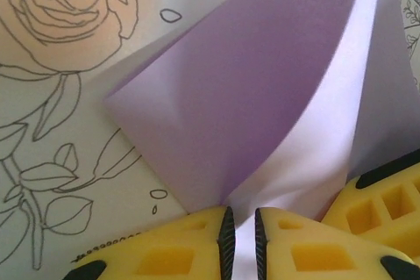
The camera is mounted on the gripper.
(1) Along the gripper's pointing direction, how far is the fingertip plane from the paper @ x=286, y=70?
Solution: 1.3cm
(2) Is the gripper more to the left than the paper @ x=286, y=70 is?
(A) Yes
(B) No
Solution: (A) Yes
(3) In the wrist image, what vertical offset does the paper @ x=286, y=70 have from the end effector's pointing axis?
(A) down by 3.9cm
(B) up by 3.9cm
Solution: (B) up by 3.9cm
